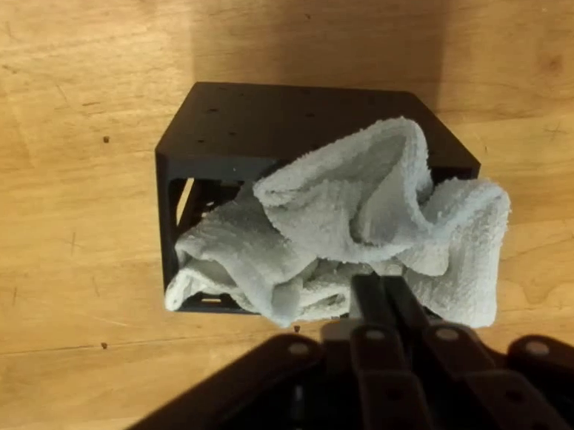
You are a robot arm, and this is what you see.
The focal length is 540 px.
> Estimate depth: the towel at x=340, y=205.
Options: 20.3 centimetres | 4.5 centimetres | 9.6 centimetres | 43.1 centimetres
20.3 centimetres
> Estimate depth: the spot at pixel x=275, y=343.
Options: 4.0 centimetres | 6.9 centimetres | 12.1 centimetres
12.1 centimetres
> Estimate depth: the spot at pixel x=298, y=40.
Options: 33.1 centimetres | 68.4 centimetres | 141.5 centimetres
33.1 centimetres
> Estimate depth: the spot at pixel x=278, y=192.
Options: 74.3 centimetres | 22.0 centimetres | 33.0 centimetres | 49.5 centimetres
22.0 centimetres
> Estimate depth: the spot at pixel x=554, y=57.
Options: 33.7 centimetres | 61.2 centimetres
33.7 centimetres
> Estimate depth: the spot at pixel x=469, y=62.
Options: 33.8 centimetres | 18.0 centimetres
33.8 centimetres
